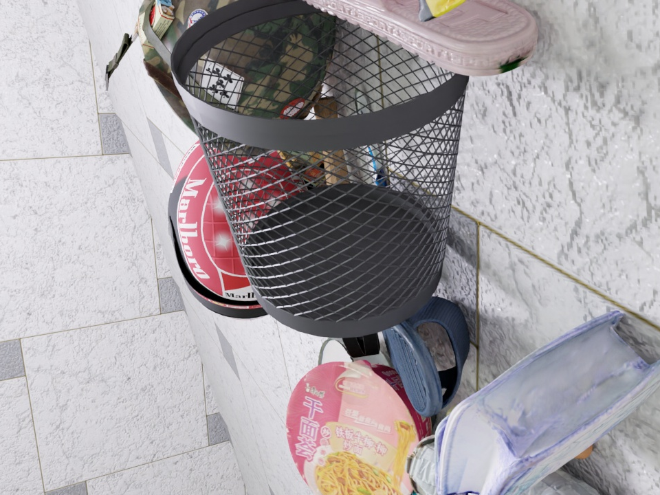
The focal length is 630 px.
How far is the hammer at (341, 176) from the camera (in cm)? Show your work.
Edge pixels: (318, 100), (364, 357)
Actual size parallel to the image plane: about 30.6 cm
Apparent size = sqrt((364 - 318)^2 + (357 - 100)^2) = 261 px
Distance from the camera = focal length * actual size / apparent size = 630 * 30.6 / 261 = 73.9 cm
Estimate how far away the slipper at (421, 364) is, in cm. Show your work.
Edge pixels: (390, 327), (436, 414)
Actual size parallel to the image plane: about 10.3 cm
Apparent size = sqrt((436 - 390)^2 + (414 - 327)^2) = 98 px
Distance from the camera = focal length * actual size / apparent size = 630 * 10.3 / 98 = 66.2 cm
